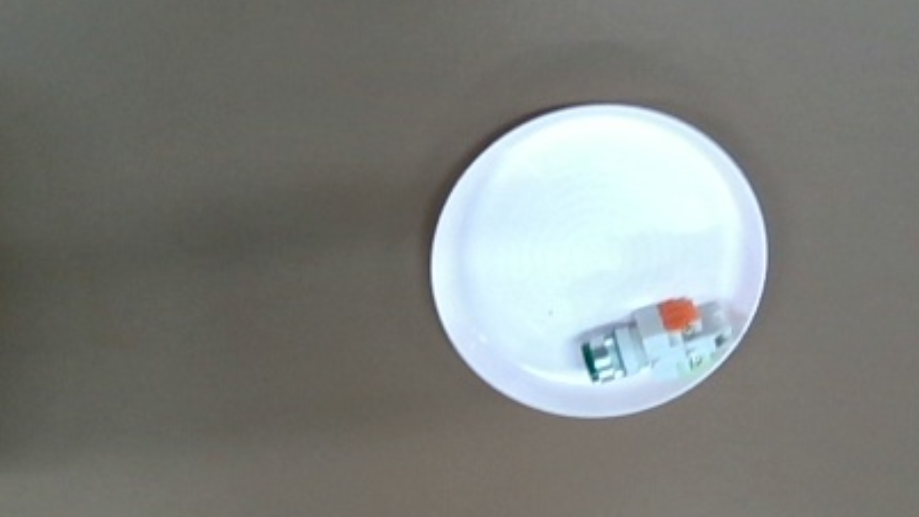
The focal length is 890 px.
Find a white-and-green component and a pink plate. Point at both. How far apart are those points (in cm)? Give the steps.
White-and-green component: pixel (652, 344), depth ≈ 48.8 cm
Pink plate: pixel (568, 223), depth ≈ 49.0 cm
Offset in the image plane ≈ 8.1 cm
Depth offset = 49.0 − 48.8 = 0.2 cm
Distance = √(offset in the image plane² + depth offset²) = √(8.1² + 0.2²) = 8.1 cm
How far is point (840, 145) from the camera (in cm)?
48.1
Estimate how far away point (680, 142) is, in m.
0.471
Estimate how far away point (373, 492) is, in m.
0.561
